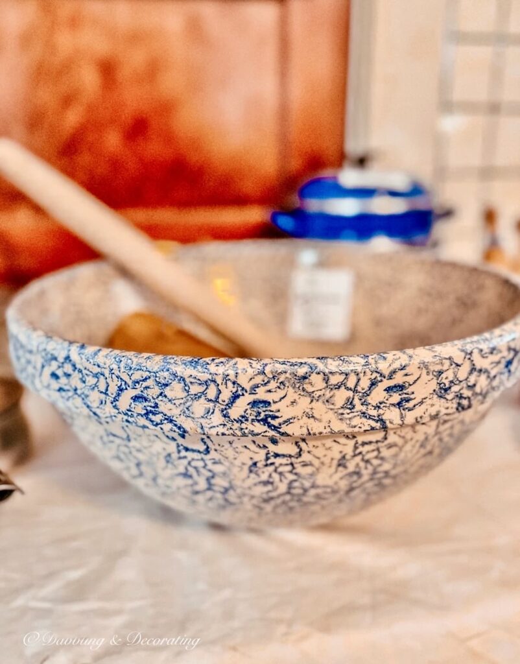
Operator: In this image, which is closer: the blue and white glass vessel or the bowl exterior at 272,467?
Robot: Should be the bowl exterior.
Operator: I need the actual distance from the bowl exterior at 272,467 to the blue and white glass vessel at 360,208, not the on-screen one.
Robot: About 41.2 centimetres.
